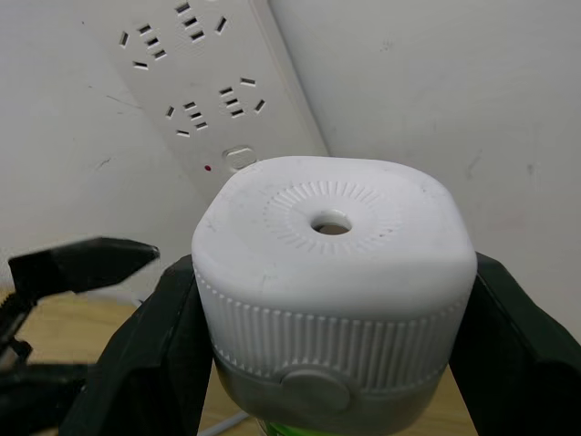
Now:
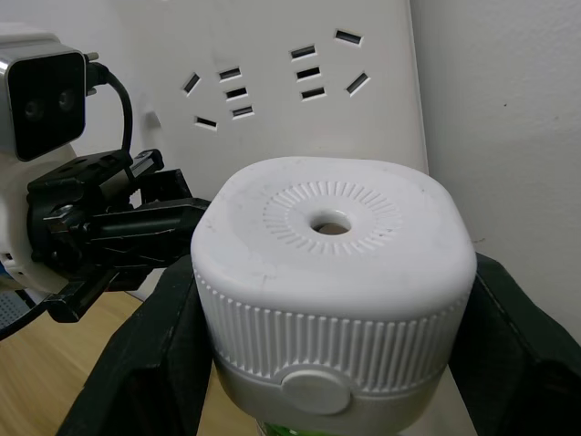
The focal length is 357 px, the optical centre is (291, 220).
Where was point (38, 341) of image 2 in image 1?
out of view
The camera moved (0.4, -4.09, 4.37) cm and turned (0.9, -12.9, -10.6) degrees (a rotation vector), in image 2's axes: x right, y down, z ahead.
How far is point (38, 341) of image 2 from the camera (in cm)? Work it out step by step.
In image 1: out of view, so can't triangulate
Depth by eye ≈ 45.0 cm
